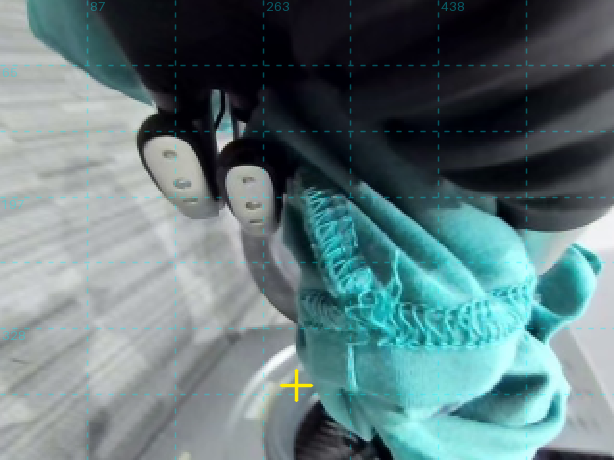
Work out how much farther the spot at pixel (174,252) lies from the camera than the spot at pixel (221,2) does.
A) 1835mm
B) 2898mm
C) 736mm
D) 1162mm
C
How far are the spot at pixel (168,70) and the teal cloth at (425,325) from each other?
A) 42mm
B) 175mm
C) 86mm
C
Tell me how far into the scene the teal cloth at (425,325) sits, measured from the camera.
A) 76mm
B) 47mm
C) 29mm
A
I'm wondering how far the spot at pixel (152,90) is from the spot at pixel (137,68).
7mm
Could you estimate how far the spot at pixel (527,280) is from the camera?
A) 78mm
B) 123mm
A
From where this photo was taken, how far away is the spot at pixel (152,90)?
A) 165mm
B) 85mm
B
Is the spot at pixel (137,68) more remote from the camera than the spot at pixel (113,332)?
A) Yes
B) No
B
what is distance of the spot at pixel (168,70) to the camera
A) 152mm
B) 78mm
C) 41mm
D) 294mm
B
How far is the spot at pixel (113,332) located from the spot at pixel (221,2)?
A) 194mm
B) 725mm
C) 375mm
B
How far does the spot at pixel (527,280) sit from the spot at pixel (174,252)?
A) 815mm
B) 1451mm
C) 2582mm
A
